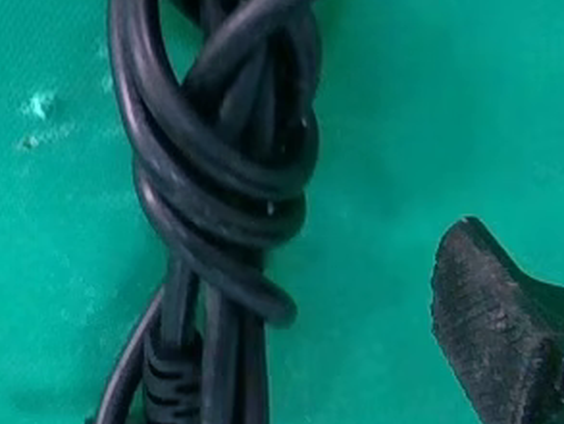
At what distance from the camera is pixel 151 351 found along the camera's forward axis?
168 millimetres

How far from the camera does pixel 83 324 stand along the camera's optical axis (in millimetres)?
193

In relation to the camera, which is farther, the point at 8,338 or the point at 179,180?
the point at 8,338

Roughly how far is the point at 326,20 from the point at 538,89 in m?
0.05

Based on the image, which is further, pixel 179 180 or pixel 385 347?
pixel 385 347

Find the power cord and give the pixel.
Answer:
(226,133)

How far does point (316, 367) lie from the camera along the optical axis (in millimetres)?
202

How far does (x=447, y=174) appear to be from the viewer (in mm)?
191

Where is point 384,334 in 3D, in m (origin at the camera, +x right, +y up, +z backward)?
(0.022, -0.028, -0.201)

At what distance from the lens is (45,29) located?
174mm

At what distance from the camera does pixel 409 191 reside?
0.626 ft

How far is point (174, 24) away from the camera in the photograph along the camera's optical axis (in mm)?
166

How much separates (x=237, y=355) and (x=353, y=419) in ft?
0.18

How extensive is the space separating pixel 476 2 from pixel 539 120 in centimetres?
2.8

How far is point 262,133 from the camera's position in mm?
153

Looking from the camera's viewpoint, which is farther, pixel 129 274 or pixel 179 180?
pixel 129 274

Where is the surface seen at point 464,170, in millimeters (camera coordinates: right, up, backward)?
(38, 9, -190)
